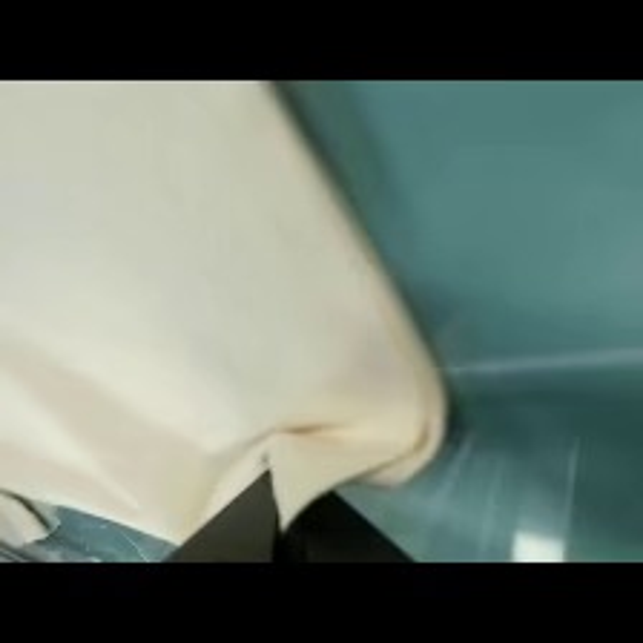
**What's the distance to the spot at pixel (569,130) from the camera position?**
It's roughly 9.3 cm from the lens.

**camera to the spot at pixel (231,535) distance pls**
Its depth is about 14.1 cm.

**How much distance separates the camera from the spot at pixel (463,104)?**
Close to 10.0 cm.

